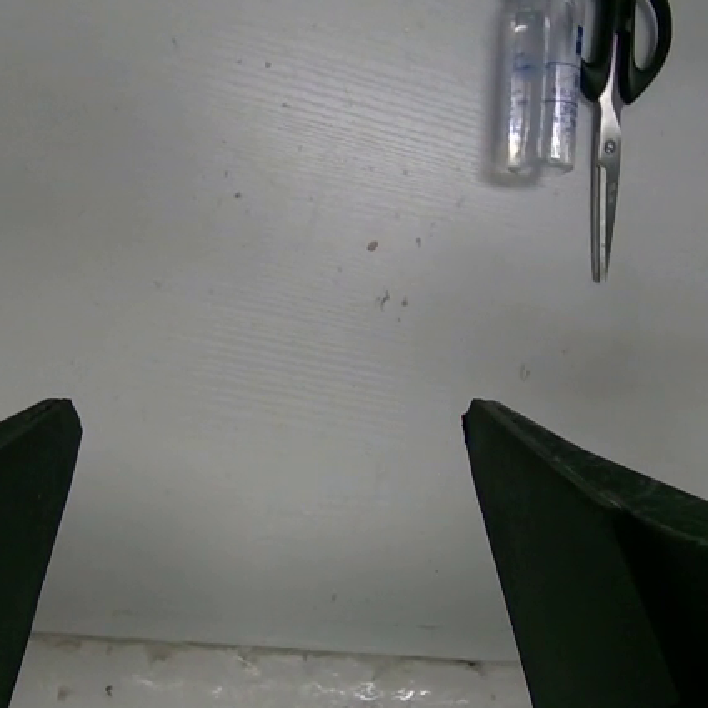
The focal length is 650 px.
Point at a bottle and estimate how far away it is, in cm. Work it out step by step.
Location: (545, 34)
Edge pixels: (509, 50), (581, 54)
Size in the image = √((581 - 509)² + (54 - 50)²) = 72 px
True size ≈ 3.3 cm
Distance = focal length · true size / size in the image = 650 · 3.3 / 72 = 29.8 cm
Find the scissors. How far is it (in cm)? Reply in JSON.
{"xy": [615, 80], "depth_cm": 34.3}
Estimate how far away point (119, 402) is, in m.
0.297
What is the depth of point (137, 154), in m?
0.290
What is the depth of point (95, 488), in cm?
29.7
